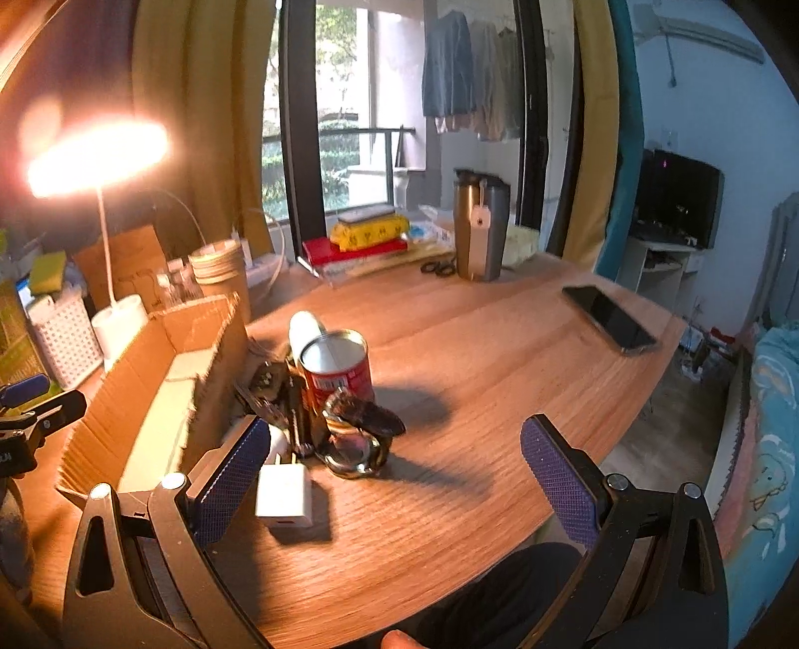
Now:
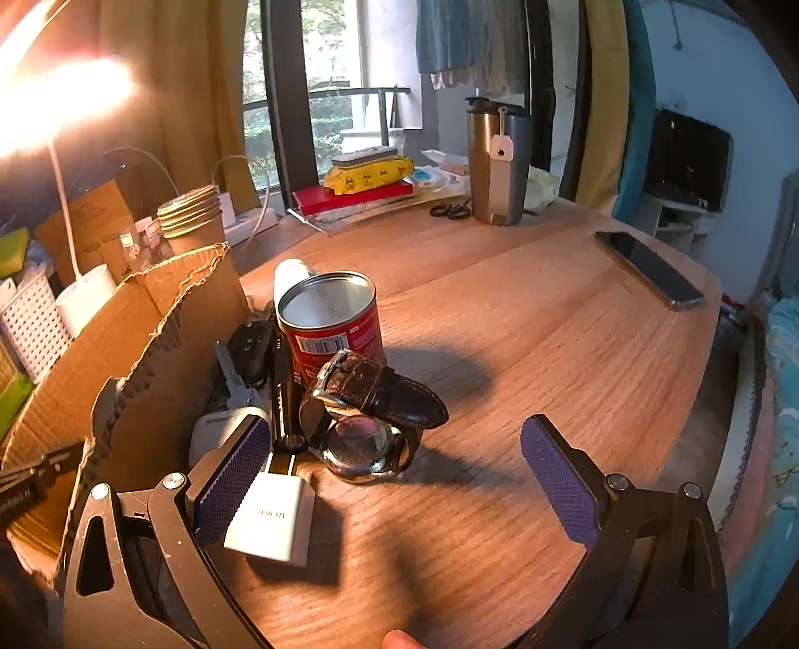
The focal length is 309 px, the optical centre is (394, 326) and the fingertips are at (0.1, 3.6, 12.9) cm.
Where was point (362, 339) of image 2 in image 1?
[357, 381]
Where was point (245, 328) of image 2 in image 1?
[265, 367]
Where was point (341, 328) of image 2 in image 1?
[343, 372]
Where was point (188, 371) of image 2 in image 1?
[221, 396]
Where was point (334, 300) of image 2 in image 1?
[339, 353]
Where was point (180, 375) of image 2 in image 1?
[212, 401]
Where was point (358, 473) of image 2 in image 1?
[349, 470]
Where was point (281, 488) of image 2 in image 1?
[290, 474]
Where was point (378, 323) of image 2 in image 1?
[369, 370]
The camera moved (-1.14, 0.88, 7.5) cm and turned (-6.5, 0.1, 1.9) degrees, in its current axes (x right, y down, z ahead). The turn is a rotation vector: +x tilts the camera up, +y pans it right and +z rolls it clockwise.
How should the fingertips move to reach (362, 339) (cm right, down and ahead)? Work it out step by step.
Match in image 1: (357, 381)
Lens distortion: small
With the camera's turn undone = (357, 381) rotated by (6.5, -0.1, -1.9) degrees = (358, 347)
Shift in y = 347 - 339 = 8 px, too small to triangulate
Estimated depth ≈ 15.8 cm
Right of the camera = (x - centre x) · depth / focal length = (362 - 394) · 15.8 / 309 = -1.6 cm
Down from the camera = (y - centre y) · depth / focal length = (339 - 326) · 15.8 / 309 = 0.7 cm
From the fingertips = (right, down, depth) - fingertips = (-1.6, 0.7, 15.8) - (0.1, 3.6, 12.9) = (-1.7, -2.9, 2.9) cm
Between the fingers? no
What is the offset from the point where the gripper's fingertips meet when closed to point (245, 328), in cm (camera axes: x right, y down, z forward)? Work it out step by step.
Match in image 1: (265, 367)
Lens distortion: too large to triangulate
Estimated depth ≈ 22.0 cm
Right of the camera ≈ -11.5 cm
Down from the camera ≈ 0.2 cm
From the fingertips = (right, down, depth) - fingertips = (-11.5, 0.2, 22.0) - (0.1, 3.6, 12.9) = (-11.6, -3.4, 9.1) cm
Between the fingers? no
